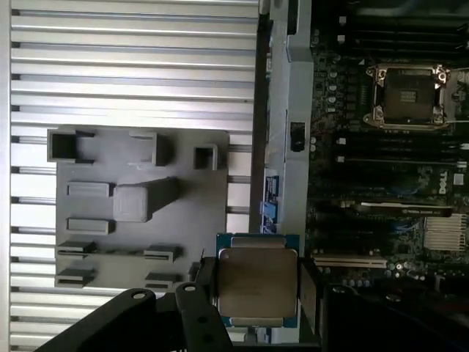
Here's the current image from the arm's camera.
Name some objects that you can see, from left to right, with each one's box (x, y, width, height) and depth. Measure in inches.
1. green computer motherboard: [306, 21, 163, 266]; 13.6 in
2. black RAM slot: [334, 143, 134, 13]; 13.5 in
3. black RAM slot: [335, 133, 132, 14]; 13.3 in
4. black RAM slot: [335, 145, 128, 13]; 13.4 in
5. black RAM slot: [336, 149, 123, 15]; 13.4 in
6. black RAM slot: [343, 158, 117, 10]; 13.5 in
7. silver heatsink: [424, 214, 43, 38]; 13.5 in

